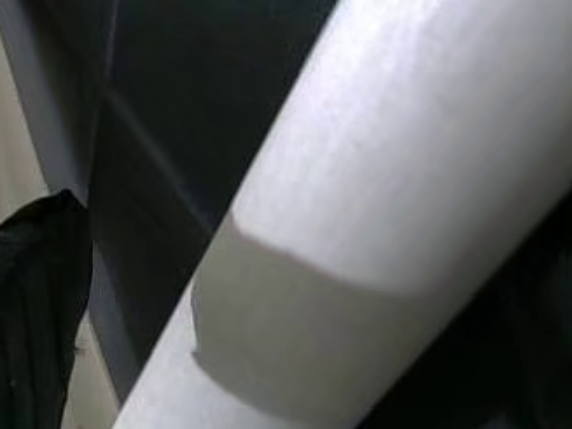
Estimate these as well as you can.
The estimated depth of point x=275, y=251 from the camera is 8 cm.
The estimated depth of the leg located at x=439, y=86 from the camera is 7 cm.
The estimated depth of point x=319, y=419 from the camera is 9 cm.
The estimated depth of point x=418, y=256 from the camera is 8 cm.
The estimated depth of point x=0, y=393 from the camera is 7 cm.
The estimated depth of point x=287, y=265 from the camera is 8 cm.
